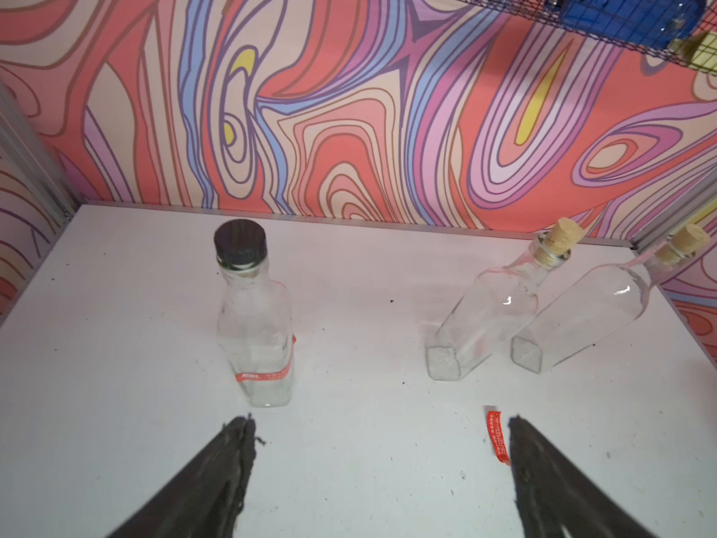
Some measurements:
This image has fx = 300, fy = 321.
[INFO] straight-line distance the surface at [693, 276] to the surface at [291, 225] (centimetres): 87.0
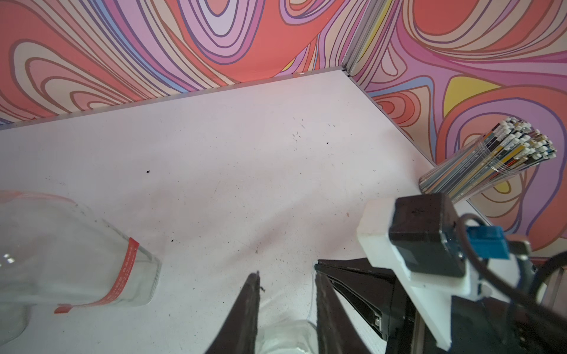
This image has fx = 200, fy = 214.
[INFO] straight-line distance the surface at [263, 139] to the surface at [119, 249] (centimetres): 31.4
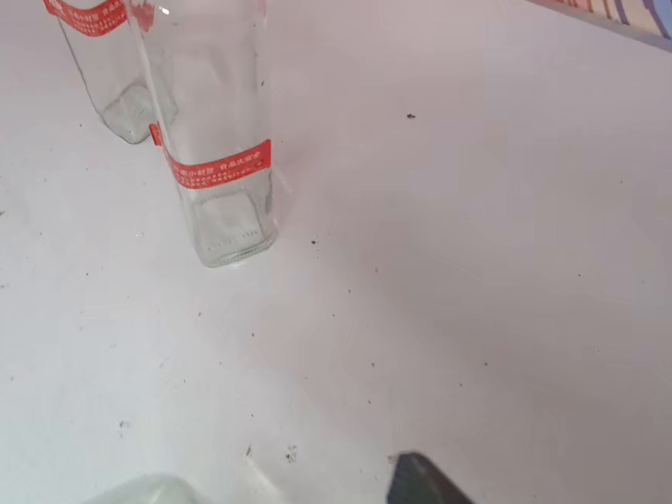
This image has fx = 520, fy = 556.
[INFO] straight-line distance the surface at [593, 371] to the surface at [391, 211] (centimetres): 13.5
